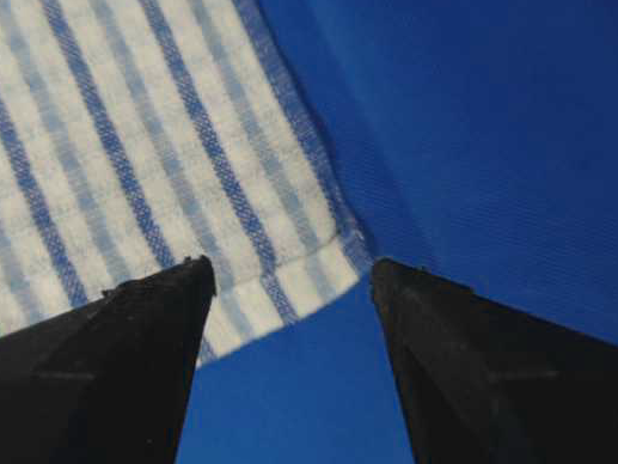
- point (203, 372) distance from lens: 22.9 centimeters.
- point (487, 410) depth from viewpoint: 9.2 centimeters.
- depth at point (464, 390): 10.0 centimeters.
- Distance (point (487, 410), point (561, 362)): 1.1 centimeters.
- point (611, 396) z-depth: 8.4 centimeters.
- point (495, 80) camera distance: 25.0 centimeters.
- range to point (329, 154): 24.2 centimeters.
- 3D dist point (495, 80) to point (464, 390): 17.0 centimeters.
